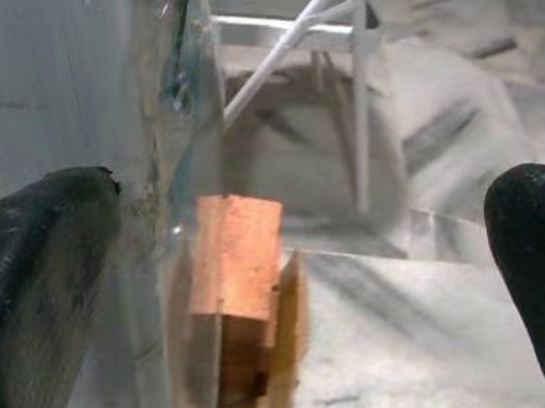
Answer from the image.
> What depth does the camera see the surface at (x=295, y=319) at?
around 34.9 in
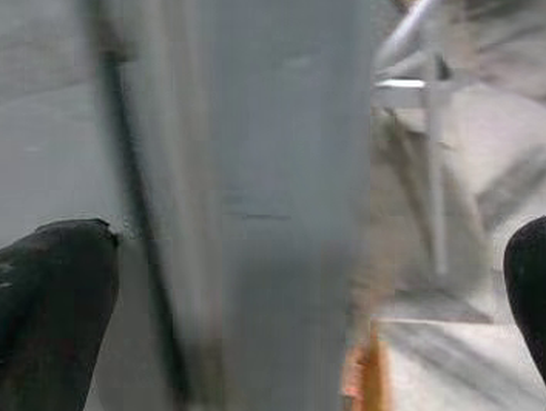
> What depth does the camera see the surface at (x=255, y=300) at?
around 4.6 in
